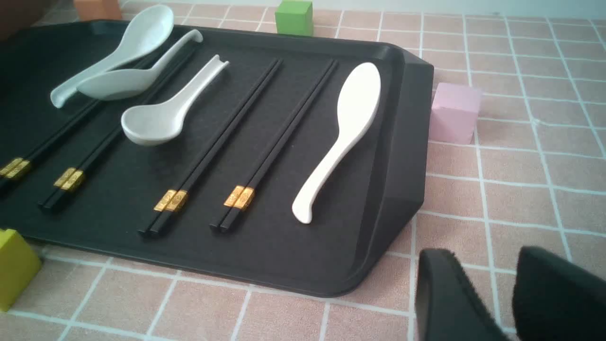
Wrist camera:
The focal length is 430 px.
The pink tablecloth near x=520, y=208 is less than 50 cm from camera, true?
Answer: yes
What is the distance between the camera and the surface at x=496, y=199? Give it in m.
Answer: about 0.326 m
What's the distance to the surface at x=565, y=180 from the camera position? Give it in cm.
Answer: about 33.5 cm
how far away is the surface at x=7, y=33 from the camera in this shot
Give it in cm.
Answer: about 56.4 cm
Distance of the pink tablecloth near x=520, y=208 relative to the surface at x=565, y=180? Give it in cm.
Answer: about 5.2 cm
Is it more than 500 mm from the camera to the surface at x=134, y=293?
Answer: no
